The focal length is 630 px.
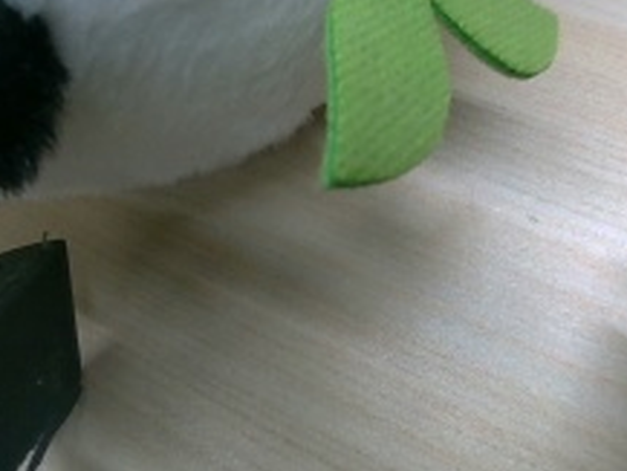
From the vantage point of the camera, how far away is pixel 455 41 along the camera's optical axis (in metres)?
0.137

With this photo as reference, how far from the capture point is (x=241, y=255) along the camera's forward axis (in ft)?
0.383

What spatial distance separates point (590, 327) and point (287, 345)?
52 mm

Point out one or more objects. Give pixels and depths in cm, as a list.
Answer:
- plush panda [62,36]: 6.0 cm

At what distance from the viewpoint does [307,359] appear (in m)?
0.108

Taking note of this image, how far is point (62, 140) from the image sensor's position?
7.2 cm

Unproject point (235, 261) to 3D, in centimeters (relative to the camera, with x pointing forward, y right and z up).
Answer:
(11.6, -1.4, -0.5)

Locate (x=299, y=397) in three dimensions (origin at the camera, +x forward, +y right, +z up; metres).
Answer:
(0.105, -0.002, -0.027)

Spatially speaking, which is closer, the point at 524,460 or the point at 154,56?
the point at 154,56

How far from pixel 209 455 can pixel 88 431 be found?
0.068 feet

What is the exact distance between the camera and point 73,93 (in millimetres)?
66

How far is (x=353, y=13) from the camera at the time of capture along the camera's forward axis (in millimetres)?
64

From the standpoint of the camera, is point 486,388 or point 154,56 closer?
point 154,56

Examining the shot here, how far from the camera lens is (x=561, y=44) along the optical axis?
13.5 cm

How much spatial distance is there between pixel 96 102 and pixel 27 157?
1.0 cm

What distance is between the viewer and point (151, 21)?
6.4 cm

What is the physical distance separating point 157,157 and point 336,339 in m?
0.045
